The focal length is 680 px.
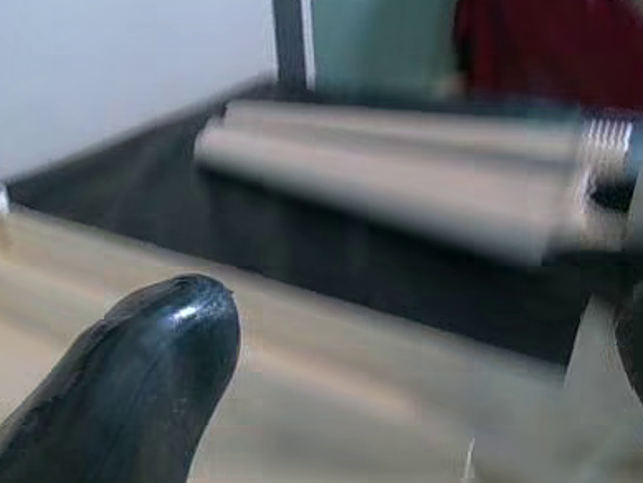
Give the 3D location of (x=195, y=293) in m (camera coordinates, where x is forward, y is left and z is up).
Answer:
(0.090, 0.016, -0.007)

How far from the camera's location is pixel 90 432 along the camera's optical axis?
0.065m

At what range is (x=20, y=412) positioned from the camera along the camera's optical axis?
67 millimetres

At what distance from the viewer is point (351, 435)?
0.956 feet

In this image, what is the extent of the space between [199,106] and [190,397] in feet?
2.557

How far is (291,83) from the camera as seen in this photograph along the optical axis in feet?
3.023

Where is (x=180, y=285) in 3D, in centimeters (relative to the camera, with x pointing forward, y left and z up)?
(9.1, 1.9, -0.6)

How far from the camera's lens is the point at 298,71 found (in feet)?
3.083

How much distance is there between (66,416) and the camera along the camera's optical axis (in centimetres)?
6.6

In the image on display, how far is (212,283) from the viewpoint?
0.314 feet

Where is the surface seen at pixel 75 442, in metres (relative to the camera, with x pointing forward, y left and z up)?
(0.064, 0.023, -0.019)

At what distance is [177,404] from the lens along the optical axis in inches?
3.13

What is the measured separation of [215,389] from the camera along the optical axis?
0.094m
